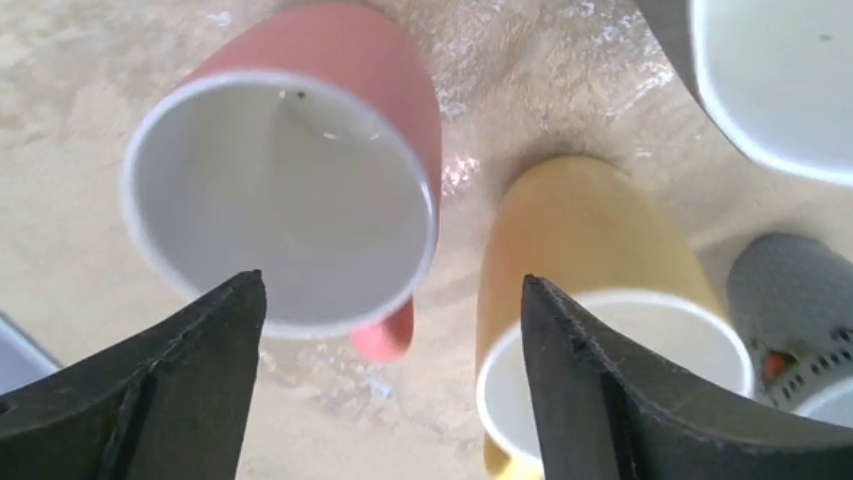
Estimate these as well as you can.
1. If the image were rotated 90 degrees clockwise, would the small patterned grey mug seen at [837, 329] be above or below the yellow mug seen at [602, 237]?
below
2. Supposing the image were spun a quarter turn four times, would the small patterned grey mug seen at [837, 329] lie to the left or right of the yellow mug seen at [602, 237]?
right
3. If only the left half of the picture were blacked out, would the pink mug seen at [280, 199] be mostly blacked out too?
yes
